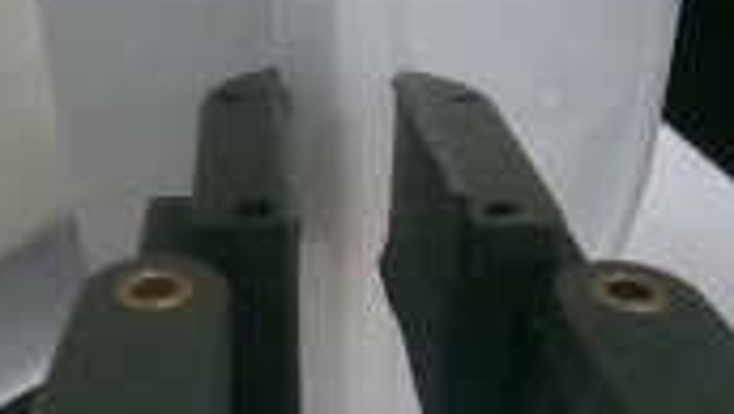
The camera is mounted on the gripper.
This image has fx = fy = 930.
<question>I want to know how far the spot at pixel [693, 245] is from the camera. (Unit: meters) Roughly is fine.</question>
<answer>0.53</answer>
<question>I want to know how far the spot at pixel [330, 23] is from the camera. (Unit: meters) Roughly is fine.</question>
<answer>0.11</answer>
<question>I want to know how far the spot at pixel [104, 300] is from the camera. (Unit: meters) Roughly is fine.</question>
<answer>0.07</answer>
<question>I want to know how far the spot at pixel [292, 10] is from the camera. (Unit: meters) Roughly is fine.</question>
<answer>0.11</answer>
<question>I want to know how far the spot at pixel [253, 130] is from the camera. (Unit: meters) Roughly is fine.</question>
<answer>0.10</answer>
